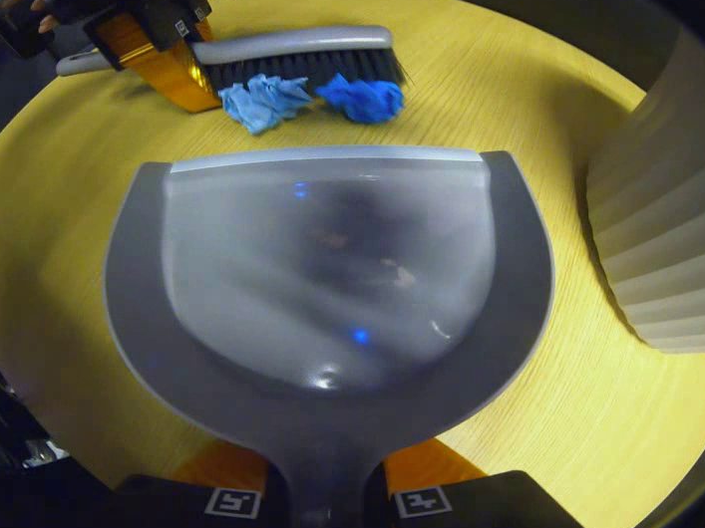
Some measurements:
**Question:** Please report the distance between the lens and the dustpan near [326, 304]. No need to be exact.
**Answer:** Approximately 0.15 meters.

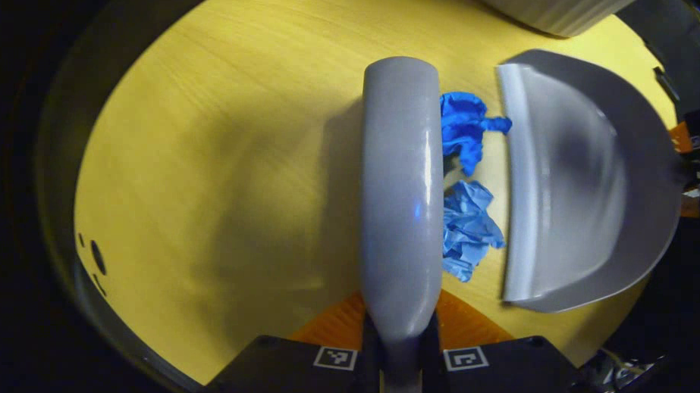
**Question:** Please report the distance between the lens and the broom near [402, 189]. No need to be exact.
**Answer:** Approximately 0.09 meters.

